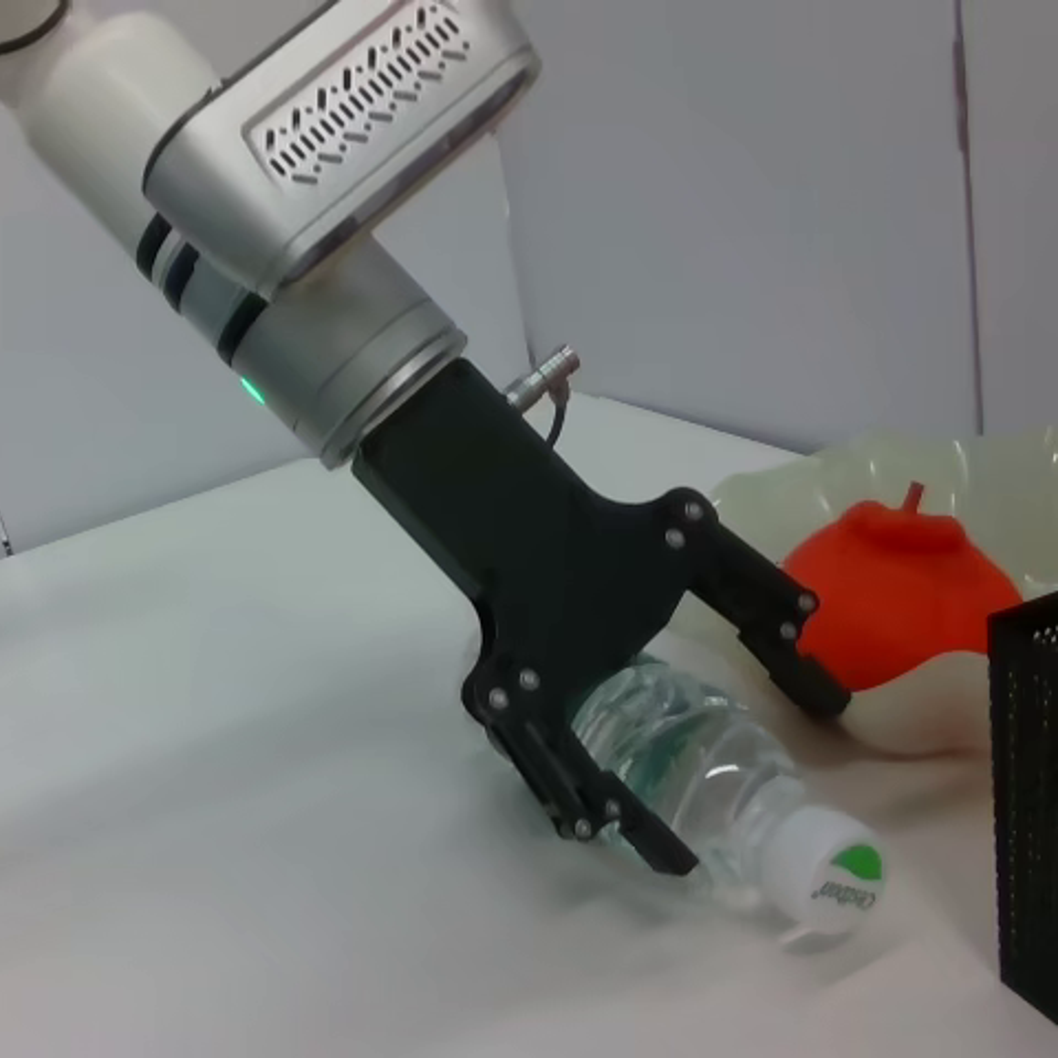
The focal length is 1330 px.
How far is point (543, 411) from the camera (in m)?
0.929
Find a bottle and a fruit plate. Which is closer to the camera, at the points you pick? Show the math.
Bottle: at (673, 737), depth ≈ 40.0 cm
Fruit plate: at (997, 483), depth ≈ 56.3 cm
Compare the depths: 40.0 < 56.3
Closer: bottle
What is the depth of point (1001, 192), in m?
0.578
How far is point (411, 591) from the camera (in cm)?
68.7
